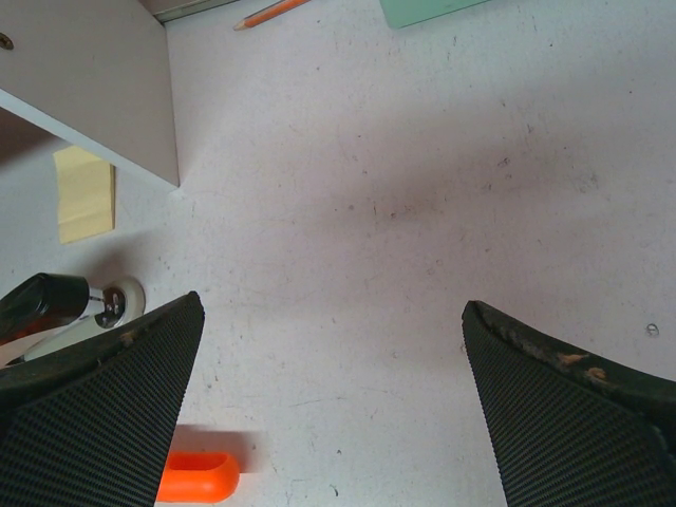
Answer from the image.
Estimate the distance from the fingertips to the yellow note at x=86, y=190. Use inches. 10.3 in
